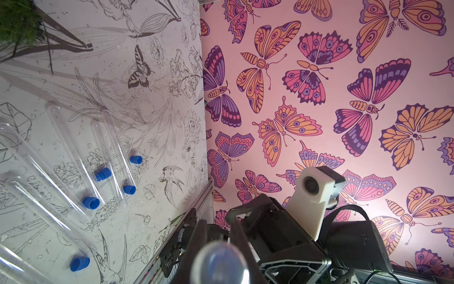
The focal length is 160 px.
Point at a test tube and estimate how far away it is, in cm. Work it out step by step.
Pixel: (54, 110)
Edges: (55, 105), (92, 198)
Apparent span = sqrt((92 - 55)^2 + (198 - 105)^2) = 100 px
Real span ≈ 13.5 cm
Depth = focal length * real span / apparent span = 160 * 13.5 / 100 = 21.6 cm
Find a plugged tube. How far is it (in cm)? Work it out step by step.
Pixel: (100, 130)
Edges: (97, 121), (122, 205)
Apparent span = sqrt((122 - 97)^2 + (205 - 121)^2) = 88 px
Real span ≈ 15.2 cm
Depth = focal length * real span / apparent span = 160 * 15.2 / 88 = 27.6 cm
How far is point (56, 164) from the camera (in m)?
0.21
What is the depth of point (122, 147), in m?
0.30
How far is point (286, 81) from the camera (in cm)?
60.4
